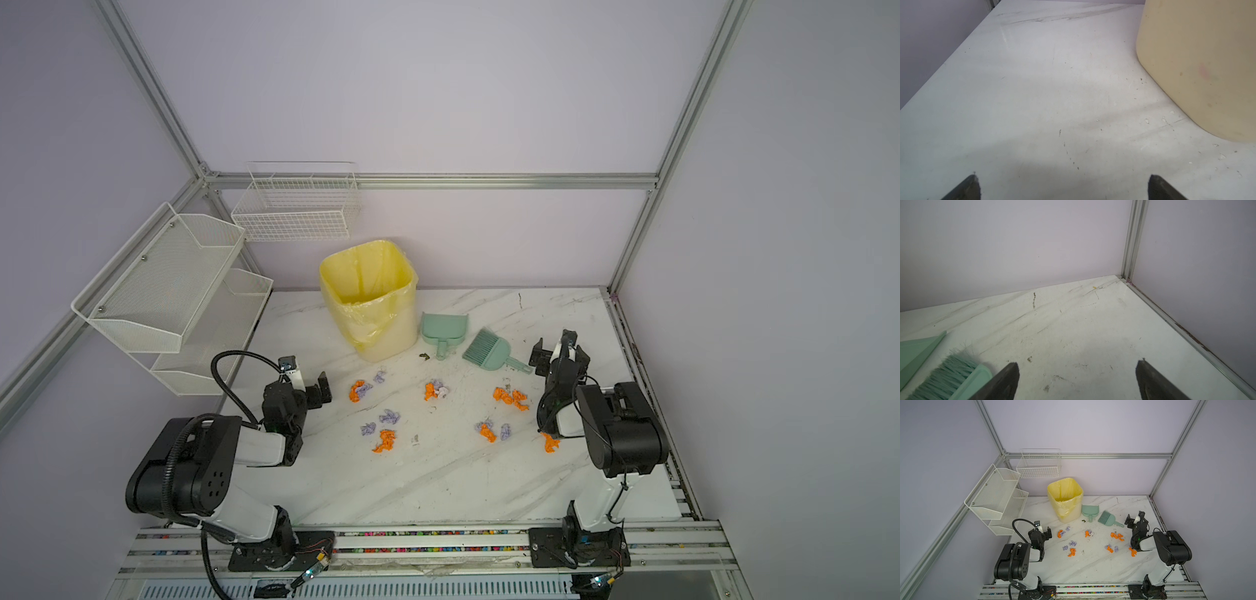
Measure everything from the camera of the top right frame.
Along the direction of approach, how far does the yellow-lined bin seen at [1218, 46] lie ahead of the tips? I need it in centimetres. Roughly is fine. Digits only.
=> 6
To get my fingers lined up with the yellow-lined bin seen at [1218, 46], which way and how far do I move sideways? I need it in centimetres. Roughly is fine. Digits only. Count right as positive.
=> +12
